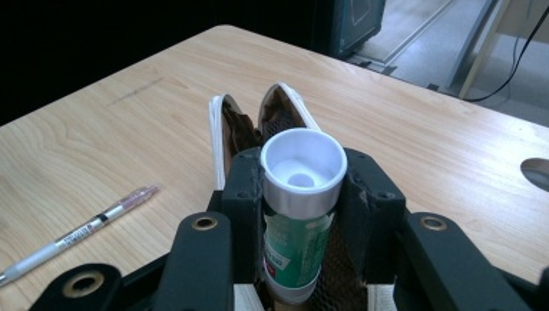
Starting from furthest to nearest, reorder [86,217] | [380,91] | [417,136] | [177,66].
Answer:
[177,66]
[380,91]
[417,136]
[86,217]

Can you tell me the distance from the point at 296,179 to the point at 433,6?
2.776 m

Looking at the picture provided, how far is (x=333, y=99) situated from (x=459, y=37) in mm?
1985

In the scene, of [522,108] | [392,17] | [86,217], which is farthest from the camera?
[392,17]

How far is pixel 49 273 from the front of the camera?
253mm

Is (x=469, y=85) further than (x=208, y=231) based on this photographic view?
Yes

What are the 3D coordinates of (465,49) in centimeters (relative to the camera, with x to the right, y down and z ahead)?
(90.1, -50.1, 145.9)

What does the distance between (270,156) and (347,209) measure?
27 millimetres

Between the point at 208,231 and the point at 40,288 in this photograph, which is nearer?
the point at 208,231

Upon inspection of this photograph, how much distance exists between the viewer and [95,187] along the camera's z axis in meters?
0.316

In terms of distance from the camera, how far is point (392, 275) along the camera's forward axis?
79 millimetres

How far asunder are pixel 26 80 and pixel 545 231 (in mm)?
961

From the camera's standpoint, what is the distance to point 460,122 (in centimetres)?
37.1

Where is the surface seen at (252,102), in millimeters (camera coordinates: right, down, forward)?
(-28, -70, 413)

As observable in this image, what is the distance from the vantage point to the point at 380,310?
11.3 cm

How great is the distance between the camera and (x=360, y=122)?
14.84 inches

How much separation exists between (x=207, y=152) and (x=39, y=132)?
0.725 ft

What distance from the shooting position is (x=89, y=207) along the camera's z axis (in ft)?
0.981

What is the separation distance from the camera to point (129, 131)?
1.244 feet

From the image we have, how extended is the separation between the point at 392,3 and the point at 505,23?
1.318 meters

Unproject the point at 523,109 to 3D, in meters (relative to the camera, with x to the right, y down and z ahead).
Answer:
(1.091, -0.201, 1.350)

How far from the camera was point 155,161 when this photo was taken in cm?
34.0

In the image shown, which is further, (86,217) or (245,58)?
(245,58)
